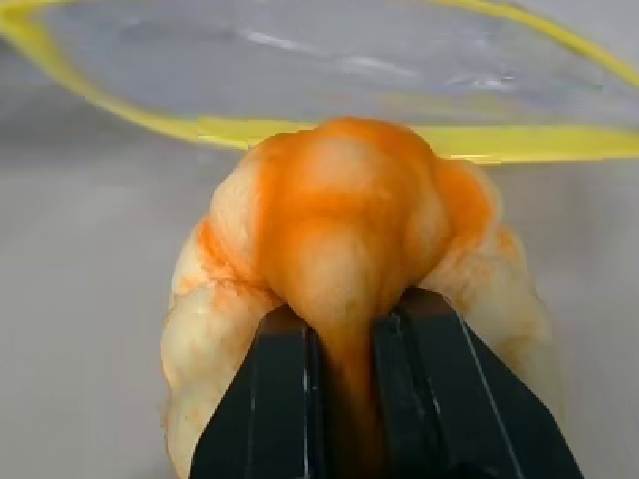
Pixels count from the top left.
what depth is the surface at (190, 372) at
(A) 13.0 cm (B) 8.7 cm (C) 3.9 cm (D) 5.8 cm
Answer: B
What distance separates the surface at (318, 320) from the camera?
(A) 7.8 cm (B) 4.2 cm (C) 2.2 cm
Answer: A
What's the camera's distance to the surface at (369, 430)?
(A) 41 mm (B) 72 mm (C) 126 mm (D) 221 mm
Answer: B
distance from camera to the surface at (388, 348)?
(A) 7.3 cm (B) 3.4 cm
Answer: A
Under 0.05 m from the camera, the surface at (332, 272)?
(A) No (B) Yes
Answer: A
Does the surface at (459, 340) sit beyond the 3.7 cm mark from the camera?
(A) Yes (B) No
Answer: A
